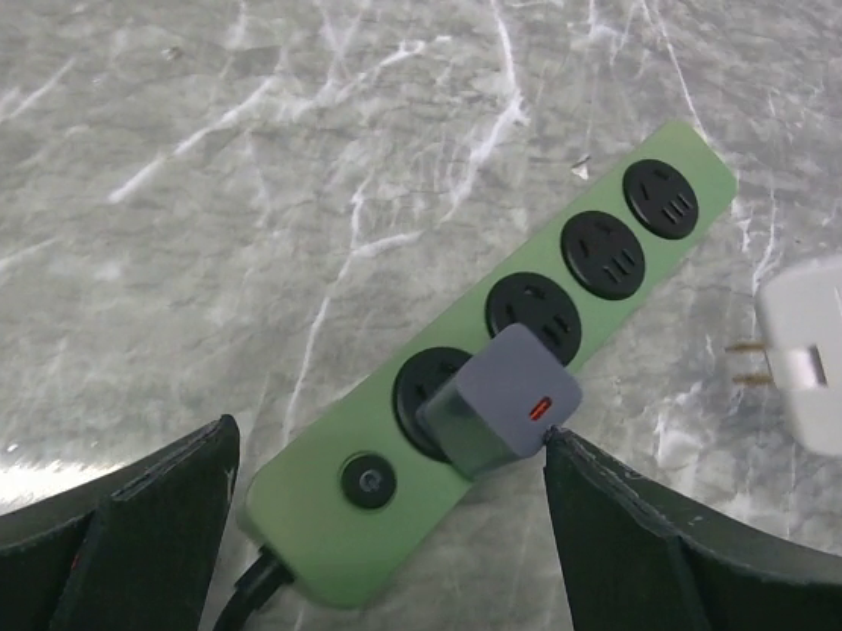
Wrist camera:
Q: Suppose someone at the camera is told the white adapter located at (829, 314) is rightward of the green power strip located at (343, 549). Were they told the truth?
A: yes
Q: To close the gap between the white adapter located at (829, 314) and the green power strip located at (343, 549) by moving only the green power strip located at (343, 549), which way should the arm slide it in the image, left or right?
A: right
Q: Once the picture is rotated 180 degrees, which would have the smaller top-origin y pixel value, the green power strip located at (343, 549) or the white adapter located at (829, 314)?
A: the green power strip
